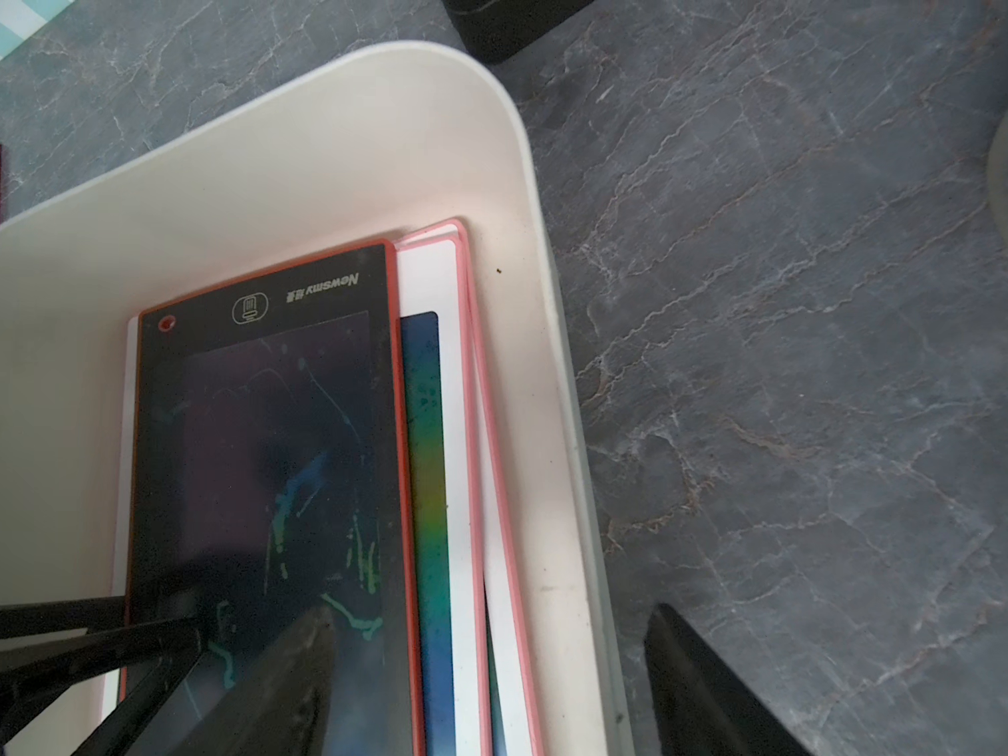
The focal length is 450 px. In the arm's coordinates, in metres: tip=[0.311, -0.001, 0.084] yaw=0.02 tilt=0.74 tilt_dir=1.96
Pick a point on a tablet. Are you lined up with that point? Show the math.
Tablet: pixel (269, 530)
Going straight down, the gripper lands at: (548, 591)
Offset right in the picture ≈ -0.112 m
Offset up in the picture ≈ 0.015 m
Picture right, in the arm's axes = (cos(yaw), sin(yaw)) = (cos(0.02), sin(0.02)) = (1.000, 0.020)
Picture up, in the arm's axes = (-sin(yaw), cos(yaw)) = (-0.020, 1.000)
Move = offset right × picture right + offset up × picture up = -0.112 × (1.000, 0.020) + 0.015 × (-0.020, 1.000) = (-0.112, 0.013) m
Target = tip + move = (0.311, -0.001) + (-0.112, 0.013) = (0.199, 0.012) m
Distance to move = √((-0.112)² + 0.013²) = 0.113 m
Lined up (within 0.02 m)? 0.113 ≥ 0.02, so no
